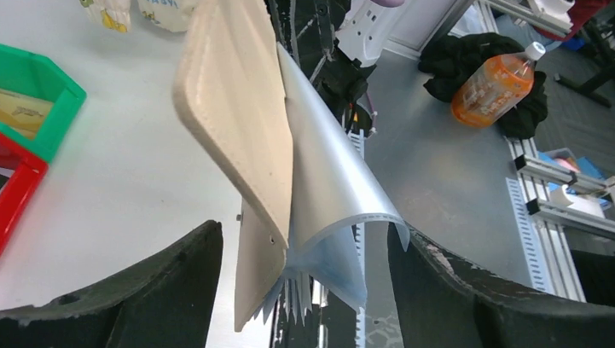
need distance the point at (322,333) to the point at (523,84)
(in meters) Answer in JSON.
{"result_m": 0.606}
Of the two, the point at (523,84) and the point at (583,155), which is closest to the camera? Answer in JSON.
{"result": "point at (523,84)"}
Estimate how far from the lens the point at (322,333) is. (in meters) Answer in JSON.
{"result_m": 0.481}
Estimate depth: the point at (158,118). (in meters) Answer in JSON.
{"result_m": 0.562}
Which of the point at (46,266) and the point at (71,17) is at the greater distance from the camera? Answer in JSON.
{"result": "point at (71,17)"}
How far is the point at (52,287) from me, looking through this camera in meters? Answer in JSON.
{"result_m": 0.407}
